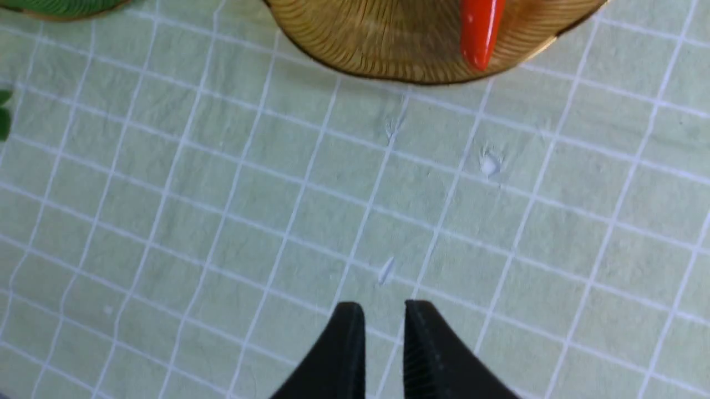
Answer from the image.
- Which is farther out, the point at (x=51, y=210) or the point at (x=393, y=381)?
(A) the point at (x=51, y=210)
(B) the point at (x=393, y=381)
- A
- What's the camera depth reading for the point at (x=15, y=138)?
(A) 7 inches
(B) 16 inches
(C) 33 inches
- B
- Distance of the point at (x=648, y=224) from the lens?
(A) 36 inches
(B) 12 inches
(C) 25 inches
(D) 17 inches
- B
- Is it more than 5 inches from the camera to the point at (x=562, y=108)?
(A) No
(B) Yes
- B
